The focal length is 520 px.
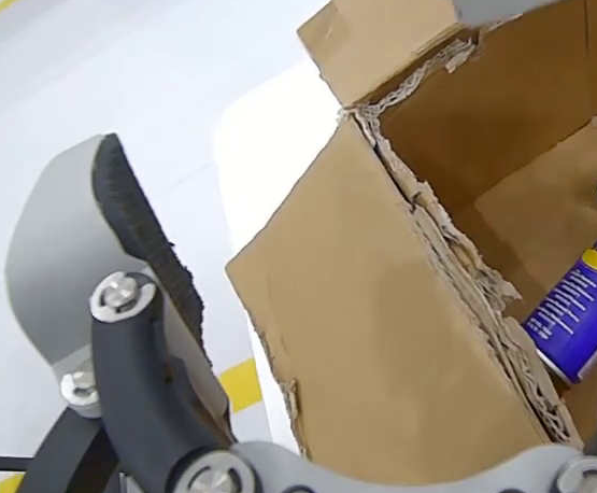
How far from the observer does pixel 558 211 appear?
340 mm

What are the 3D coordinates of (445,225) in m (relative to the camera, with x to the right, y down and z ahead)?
(0.065, -0.008, 0.227)

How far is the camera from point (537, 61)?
27.8 centimetres

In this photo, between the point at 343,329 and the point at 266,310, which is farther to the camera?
the point at 266,310

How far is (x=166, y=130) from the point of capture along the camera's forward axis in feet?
5.463

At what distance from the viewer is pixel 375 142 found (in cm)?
25.6

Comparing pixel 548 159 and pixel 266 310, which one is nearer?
pixel 266 310

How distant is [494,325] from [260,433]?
1.033 meters

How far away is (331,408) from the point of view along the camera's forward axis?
25.2 centimetres

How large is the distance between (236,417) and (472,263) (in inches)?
41.82

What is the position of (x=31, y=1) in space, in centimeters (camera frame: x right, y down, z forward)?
(-126.0, -114.0, 247.2)

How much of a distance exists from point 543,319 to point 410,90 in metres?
0.150

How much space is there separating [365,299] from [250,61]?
4.934ft

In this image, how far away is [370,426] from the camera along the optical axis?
233 millimetres

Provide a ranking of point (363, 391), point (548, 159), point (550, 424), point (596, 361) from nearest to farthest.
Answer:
point (550, 424), point (363, 391), point (596, 361), point (548, 159)

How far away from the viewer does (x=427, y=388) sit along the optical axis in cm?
21.1

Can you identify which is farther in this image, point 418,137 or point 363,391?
point 418,137

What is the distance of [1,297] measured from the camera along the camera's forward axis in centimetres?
174.6

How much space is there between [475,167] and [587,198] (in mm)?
83

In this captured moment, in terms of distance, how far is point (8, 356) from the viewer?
5.394 ft

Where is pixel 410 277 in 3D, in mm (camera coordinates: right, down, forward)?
(48, 13, 222)

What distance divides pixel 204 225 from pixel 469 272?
1278 millimetres

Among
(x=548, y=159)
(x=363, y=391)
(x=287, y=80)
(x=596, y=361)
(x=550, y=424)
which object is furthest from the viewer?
(x=287, y=80)
